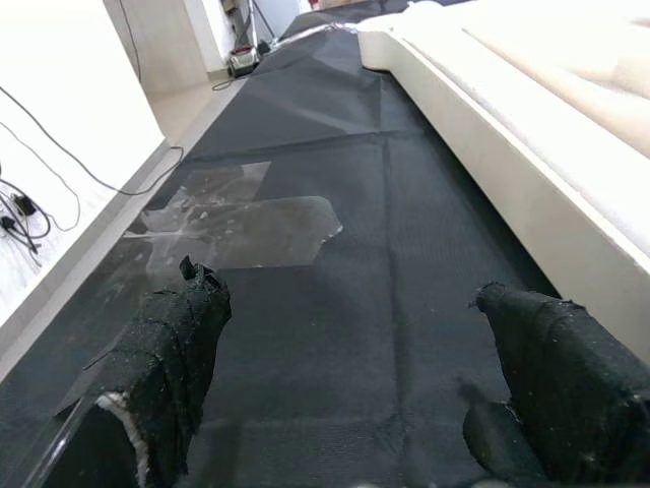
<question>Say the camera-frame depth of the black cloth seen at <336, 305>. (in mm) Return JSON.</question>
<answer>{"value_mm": 171}</answer>
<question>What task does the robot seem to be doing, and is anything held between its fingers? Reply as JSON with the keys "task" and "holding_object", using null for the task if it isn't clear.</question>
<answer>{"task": null, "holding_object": false}</answer>
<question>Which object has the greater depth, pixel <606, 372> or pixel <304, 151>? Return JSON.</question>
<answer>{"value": "pixel <304, 151>"}</answer>
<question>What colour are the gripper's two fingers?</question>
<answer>Black</answer>
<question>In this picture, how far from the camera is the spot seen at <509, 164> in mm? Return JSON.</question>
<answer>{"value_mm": 180}</answer>
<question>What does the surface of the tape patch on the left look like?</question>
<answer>It is shiny and see-through, with overlapping strips and some whitish marks.</answer>
